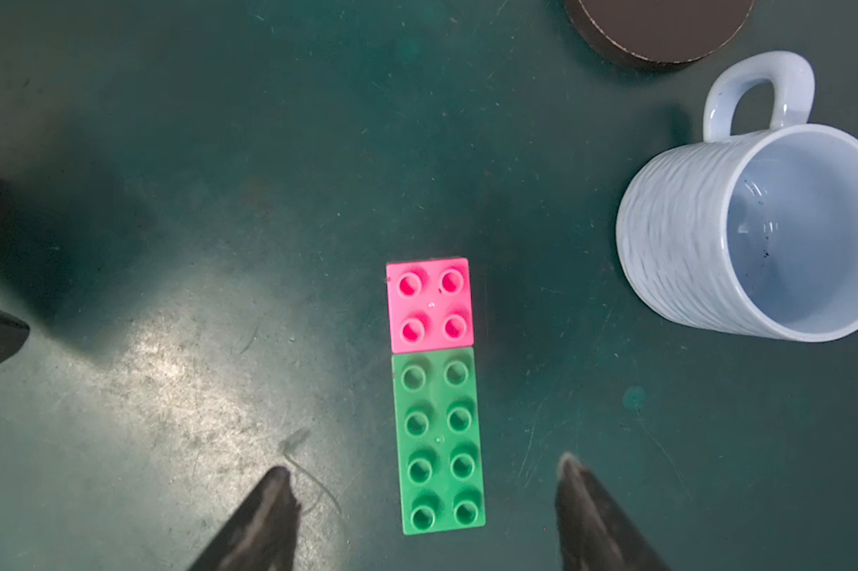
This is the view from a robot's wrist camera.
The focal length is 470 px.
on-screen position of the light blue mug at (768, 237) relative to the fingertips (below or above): above
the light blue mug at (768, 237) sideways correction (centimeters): 21.6 to the right
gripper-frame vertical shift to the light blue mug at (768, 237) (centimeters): 4.7 down
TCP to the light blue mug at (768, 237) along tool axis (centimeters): 19.8
